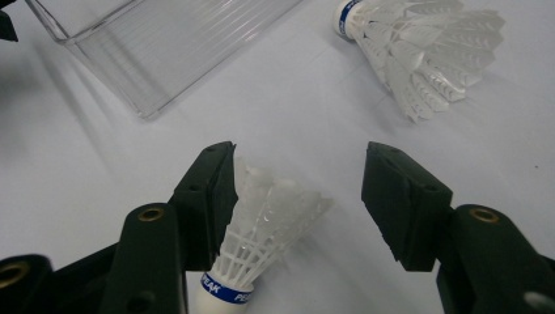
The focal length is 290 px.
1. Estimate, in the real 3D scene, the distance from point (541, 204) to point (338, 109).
about 120 mm
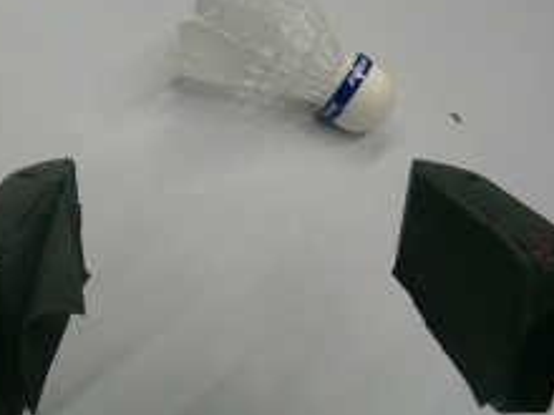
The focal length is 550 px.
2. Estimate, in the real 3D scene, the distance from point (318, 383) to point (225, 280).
about 41 mm
